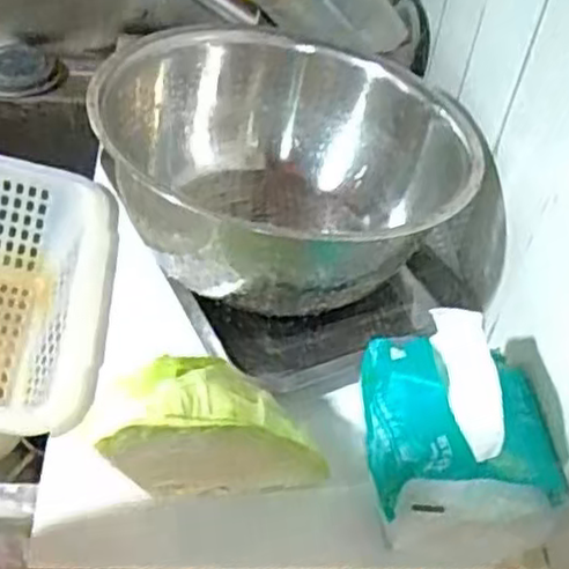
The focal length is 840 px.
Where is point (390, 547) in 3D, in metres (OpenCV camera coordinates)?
(0.060, 0.150, 0.484)

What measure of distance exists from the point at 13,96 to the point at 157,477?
52.9 centimetres

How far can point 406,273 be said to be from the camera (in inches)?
25.70

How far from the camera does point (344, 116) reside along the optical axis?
2.292ft

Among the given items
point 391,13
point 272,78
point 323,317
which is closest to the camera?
point 323,317

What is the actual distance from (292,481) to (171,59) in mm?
349

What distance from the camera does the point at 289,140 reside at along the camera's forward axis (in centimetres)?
69.8

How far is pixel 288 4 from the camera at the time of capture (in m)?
0.748

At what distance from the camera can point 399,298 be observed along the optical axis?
639 millimetres

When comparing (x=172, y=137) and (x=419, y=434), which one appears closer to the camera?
(x=419, y=434)

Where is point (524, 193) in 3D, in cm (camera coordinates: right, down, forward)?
(15.5, -5.9, 54.8)

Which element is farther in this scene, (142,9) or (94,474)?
(142,9)

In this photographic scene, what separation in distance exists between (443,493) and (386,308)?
19.4 centimetres

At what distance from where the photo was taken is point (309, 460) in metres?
0.488

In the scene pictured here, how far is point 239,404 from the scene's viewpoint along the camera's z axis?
1.527ft

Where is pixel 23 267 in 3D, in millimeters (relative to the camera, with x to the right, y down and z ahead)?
(-225, -14, 720)

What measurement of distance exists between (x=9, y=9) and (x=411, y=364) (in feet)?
2.077

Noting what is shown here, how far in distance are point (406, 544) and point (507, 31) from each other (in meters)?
0.358

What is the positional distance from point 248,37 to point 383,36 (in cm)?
22.2

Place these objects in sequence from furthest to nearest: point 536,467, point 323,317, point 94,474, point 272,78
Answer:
point 272,78 > point 323,317 > point 94,474 > point 536,467

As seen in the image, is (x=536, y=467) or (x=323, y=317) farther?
(x=323, y=317)

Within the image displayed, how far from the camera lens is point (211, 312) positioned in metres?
0.592

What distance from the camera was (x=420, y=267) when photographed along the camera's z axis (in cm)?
67.4
